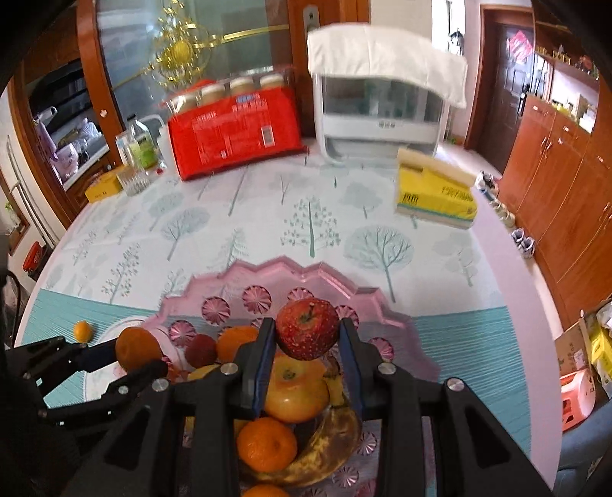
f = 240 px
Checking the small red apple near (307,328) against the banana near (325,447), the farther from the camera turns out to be the banana.
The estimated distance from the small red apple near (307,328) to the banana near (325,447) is 108 millimeters.
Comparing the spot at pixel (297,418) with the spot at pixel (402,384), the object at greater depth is the spot at pixel (297,418).
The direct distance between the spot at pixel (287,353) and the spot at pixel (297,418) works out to 77 millimeters.
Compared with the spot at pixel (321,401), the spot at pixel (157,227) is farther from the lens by 229 millimeters.
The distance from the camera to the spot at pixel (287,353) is 107 millimeters.
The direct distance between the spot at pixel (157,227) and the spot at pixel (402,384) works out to 456 millimeters.
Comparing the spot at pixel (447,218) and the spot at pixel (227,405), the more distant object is the spot at pixel (447,218).
